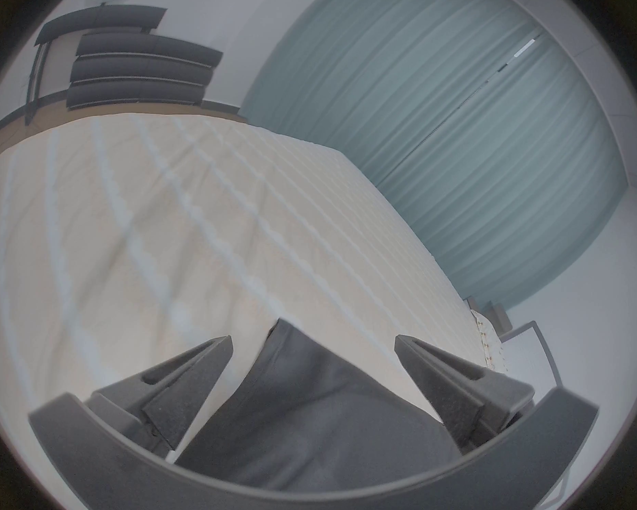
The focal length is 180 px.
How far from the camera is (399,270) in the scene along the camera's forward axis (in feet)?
1.554

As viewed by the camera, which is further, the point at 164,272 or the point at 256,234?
the point at 256,234

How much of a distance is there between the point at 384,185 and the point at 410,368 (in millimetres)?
1407

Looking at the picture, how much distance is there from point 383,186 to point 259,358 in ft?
4.616

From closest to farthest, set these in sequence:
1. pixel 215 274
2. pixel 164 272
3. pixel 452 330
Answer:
pixel 164 272
pixel 215 274
pixel 452 330

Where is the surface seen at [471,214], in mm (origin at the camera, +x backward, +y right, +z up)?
(-1073, 1155, 300)

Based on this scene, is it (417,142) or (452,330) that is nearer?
(452,330)

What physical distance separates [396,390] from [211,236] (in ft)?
1.054

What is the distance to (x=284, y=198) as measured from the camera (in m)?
0.307

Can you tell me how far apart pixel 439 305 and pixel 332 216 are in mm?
520

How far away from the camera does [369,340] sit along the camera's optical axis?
0.238m

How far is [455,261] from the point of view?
49.59 inches

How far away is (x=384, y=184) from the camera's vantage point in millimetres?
1263

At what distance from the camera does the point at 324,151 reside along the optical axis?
0.763 m

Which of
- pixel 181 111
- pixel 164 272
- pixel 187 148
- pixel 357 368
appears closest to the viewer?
pixel 164 272

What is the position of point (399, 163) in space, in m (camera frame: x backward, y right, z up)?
(-1.157, 0.600, 0.672)

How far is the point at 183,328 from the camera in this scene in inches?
4.43

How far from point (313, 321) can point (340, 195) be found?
401 mm

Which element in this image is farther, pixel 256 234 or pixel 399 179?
pixel 399 179

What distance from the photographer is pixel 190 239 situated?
0.514ft

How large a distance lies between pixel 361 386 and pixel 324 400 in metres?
0.055

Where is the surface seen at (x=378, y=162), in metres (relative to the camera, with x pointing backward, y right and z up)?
(-1.213, 0.458, 0.696)

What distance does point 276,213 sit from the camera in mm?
269
